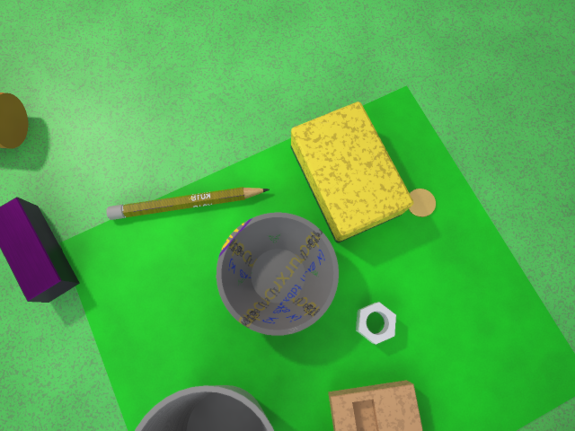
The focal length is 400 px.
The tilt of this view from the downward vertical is 14°.
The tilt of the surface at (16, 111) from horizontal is 90°.
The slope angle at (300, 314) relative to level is 58°.
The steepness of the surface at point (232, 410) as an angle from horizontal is 0°.
